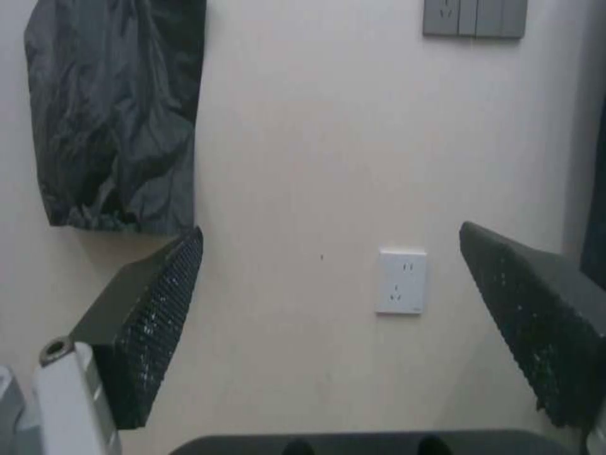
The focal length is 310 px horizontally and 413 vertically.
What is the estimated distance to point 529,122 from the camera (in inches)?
21.93

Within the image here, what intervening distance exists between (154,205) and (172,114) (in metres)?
0.113

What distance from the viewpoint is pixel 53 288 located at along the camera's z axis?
547mm

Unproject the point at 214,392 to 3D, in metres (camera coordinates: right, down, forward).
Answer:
(-0.171, 0.242, 0.596)

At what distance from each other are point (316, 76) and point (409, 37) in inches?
6.60

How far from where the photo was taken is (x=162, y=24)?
1.538ft

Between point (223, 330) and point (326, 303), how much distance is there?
20.0 centimetres

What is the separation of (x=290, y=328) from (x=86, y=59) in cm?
45.7

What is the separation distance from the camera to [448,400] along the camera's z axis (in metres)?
0.629

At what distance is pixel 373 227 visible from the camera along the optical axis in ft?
1.872

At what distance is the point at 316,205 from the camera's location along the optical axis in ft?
1.832

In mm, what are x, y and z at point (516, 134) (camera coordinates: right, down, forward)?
(393, -127, 559)

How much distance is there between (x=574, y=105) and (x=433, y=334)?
16.01 inches

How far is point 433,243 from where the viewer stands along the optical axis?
58.1cm

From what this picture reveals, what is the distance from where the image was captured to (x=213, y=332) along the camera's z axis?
58.0 centimetres

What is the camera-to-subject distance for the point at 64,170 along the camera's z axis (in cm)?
44.1

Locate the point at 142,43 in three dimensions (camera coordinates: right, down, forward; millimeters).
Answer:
(-239, -204, 455)

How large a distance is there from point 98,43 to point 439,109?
0.546m
